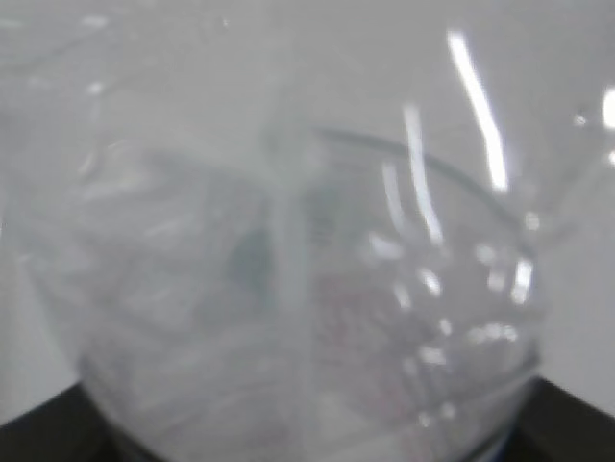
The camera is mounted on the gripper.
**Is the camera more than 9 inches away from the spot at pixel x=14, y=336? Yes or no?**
yes

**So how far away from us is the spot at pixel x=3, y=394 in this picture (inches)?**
Maybe 13.5 inches.

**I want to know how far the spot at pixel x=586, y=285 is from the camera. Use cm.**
Estimated at 30.1 centimeters.

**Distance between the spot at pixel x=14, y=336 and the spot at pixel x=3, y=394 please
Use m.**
Roughly 0.041 meters in a straight line.

